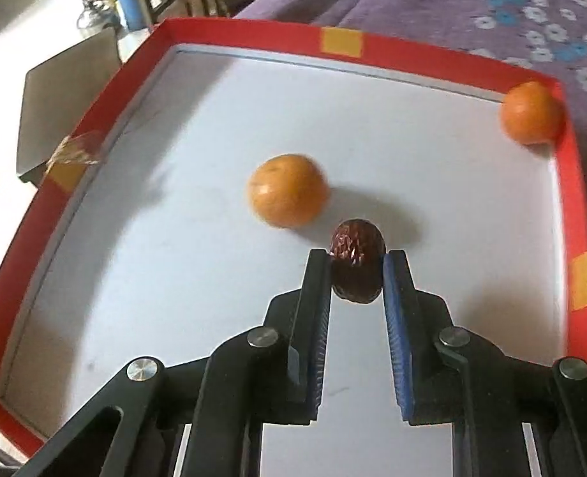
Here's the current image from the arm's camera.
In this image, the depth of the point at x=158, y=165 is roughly 20.3cm.
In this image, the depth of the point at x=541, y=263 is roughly 15.9cm.
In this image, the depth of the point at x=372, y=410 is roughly 14.2cm.
